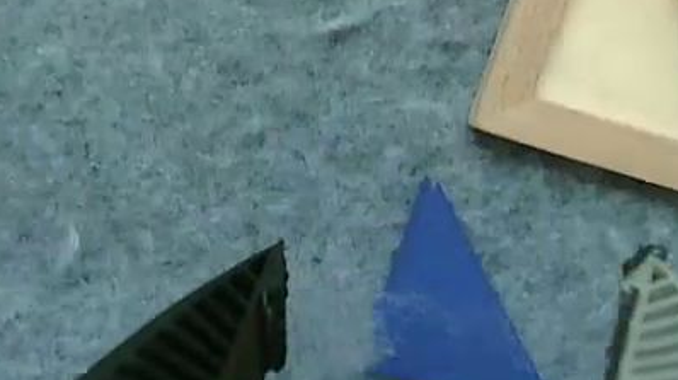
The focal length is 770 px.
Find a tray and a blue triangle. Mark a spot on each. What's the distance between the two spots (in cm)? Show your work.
Tray: pixel (535, 70), depth ≈ 15.9 cm
Blue triangle: pixel (457, 333), depth ≈ 16.9 cm
Difference across the image ≈ 5.8 cm
Depth difference = 16.9 - 15.9 = 1.0 cm
Straight-line distance = √(difference across the image² + depth difference²) = √(5.8² + 1.0²) = 5.9 cm
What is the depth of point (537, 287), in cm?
17.4
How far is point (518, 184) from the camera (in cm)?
17.1
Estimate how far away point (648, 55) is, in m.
0.162
